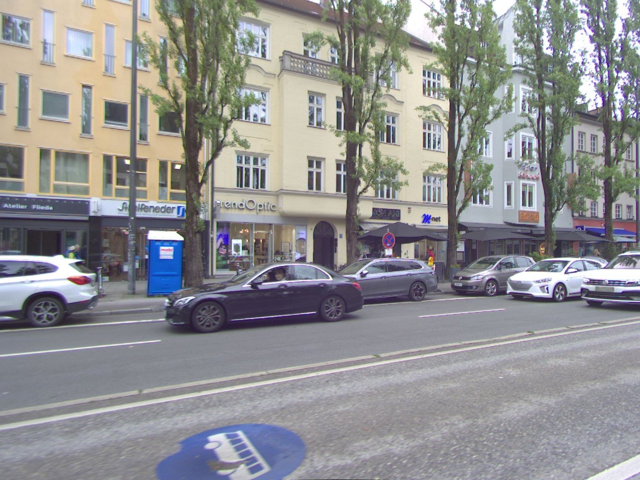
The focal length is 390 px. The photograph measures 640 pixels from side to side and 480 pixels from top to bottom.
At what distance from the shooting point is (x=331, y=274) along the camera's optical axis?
32.6 feet

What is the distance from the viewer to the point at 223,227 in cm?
2236

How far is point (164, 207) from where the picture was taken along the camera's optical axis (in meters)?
21.0

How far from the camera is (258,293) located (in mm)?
8626

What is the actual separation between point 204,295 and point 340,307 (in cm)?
315

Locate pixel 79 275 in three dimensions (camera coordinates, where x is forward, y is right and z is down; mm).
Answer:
(9911, -5810, 814)

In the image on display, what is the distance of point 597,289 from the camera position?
11.4 meters

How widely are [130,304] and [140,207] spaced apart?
9.84 metres

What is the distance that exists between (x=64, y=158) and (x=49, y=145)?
32.5 inches

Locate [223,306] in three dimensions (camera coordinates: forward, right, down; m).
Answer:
(8.40, -2.02, 1.34)

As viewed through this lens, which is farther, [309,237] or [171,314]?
[309,237]

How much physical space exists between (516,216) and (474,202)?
3937 mm

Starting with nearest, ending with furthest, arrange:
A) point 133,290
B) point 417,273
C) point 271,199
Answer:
1. point 417,273
2. point 133,290
3. point 271,199

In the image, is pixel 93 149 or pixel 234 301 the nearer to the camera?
pixel 234 301

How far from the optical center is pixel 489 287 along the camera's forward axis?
49.0ft

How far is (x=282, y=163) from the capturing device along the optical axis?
22.8 meters

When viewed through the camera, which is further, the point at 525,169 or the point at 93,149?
the point at 525,169

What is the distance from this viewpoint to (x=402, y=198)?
26.9 metres

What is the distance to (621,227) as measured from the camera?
3640 centimetres

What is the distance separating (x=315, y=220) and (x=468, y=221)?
1183 cm

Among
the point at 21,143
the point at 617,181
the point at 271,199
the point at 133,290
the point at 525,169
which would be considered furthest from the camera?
the point at 525,169

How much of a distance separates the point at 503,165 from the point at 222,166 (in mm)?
22155

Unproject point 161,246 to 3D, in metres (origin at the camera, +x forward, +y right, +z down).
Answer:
(14.38, -5.64, 0.21)
